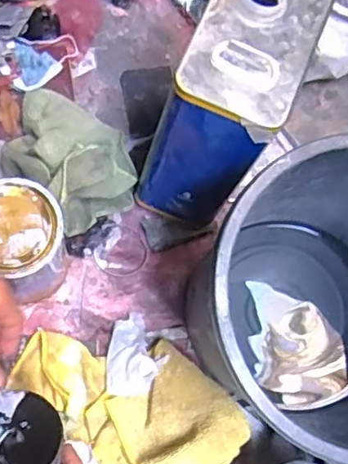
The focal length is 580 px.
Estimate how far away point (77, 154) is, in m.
0.670
